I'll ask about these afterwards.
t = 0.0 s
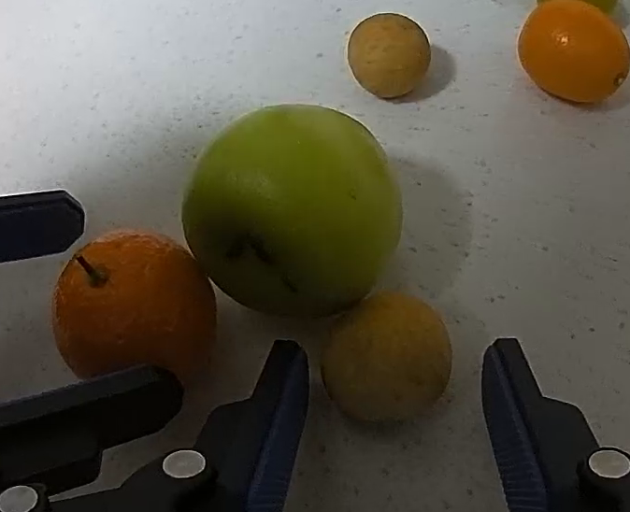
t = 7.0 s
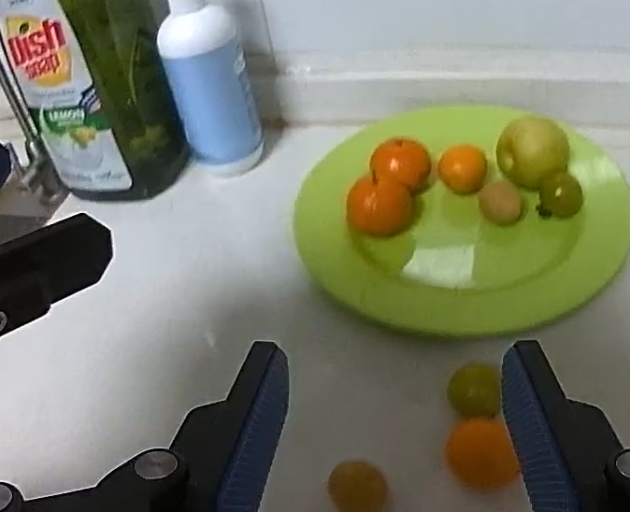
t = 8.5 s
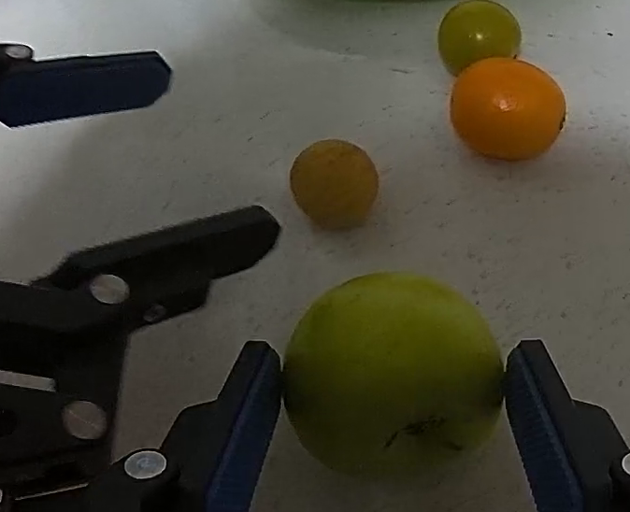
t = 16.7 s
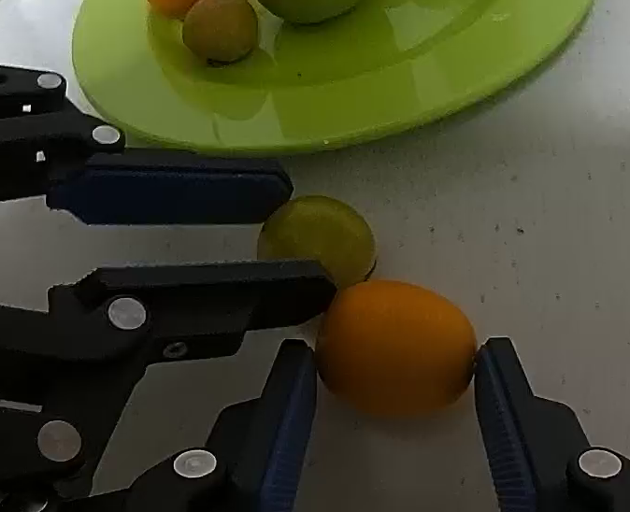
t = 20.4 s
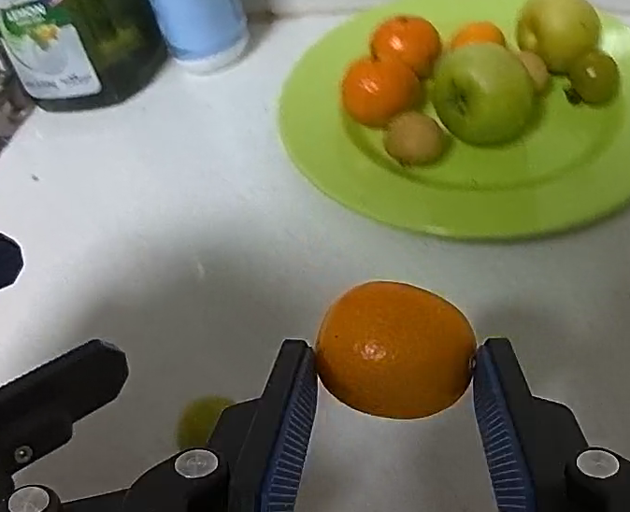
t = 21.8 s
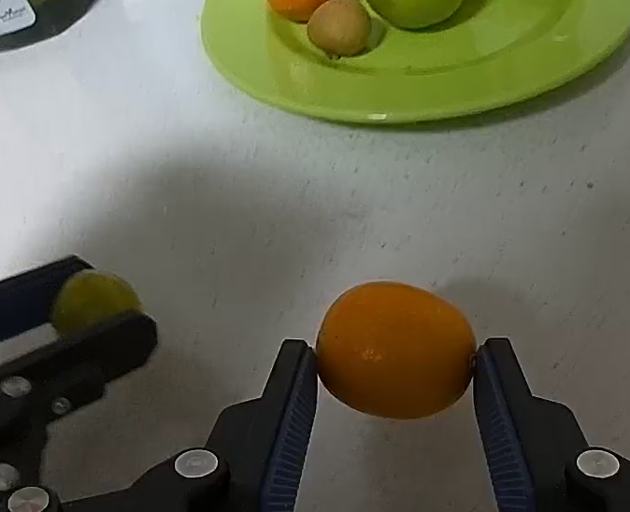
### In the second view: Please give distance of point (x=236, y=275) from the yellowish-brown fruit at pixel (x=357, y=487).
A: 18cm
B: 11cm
A

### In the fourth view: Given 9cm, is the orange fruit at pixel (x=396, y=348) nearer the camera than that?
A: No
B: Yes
A

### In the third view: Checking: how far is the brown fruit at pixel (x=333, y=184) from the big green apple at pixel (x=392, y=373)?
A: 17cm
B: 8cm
B

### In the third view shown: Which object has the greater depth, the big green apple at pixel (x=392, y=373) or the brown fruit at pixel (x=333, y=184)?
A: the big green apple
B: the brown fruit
B

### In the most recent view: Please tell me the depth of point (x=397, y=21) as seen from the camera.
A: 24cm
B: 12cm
A

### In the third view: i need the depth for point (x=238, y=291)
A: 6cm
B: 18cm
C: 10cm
B

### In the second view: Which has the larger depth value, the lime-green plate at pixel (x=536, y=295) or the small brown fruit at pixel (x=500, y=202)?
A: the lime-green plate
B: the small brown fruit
B

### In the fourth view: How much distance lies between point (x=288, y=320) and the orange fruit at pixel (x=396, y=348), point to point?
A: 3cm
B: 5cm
A

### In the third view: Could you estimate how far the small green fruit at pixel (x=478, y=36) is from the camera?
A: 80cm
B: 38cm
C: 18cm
C

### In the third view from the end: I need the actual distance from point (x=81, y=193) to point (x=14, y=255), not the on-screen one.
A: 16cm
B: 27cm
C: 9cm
C

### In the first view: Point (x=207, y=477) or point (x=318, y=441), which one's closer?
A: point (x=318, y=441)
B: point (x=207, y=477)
B

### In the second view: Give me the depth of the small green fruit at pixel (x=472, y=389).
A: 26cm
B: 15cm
A

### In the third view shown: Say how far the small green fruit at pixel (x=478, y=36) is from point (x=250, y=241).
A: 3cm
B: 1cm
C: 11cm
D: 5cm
C

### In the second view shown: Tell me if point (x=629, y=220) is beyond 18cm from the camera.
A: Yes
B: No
A

